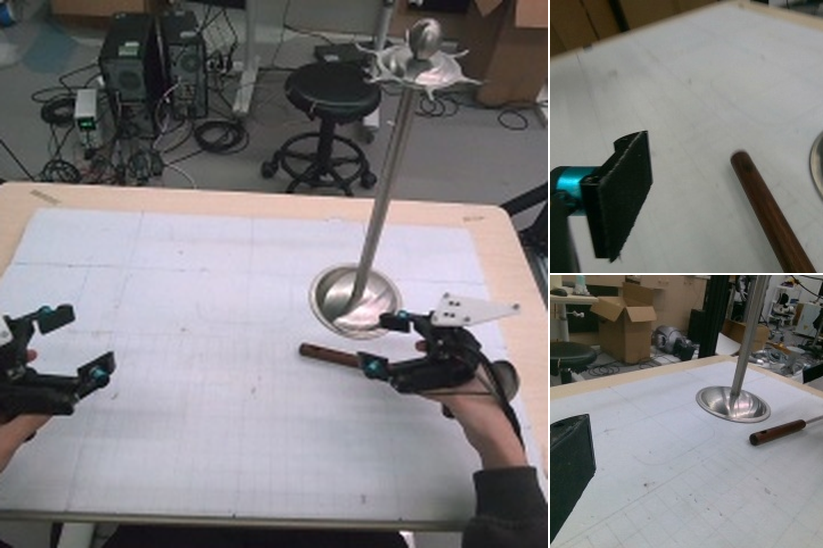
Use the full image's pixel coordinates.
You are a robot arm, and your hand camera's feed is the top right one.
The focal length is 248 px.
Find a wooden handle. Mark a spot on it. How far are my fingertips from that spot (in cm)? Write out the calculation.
Where the fingertips would meet: pixel (734, 150), depth ≈ 11.2 cm
Wooden handle: pixel (769, 214), depth ≈ 16.9 cm
Ahead = object depth - fingertip depth = 16.9 - 11.2 = 5.7 cm
Right of the fingertips ≈ 2.8 cm
Down from the fingertips ≈ 4.7 cm
Total distance = √(ahead² + right² + down²) = √(5.7² + 2.8² + 4.7²) = 7.9 cm
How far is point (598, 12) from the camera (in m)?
1.530
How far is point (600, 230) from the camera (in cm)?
6.5
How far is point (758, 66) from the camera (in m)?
0.361
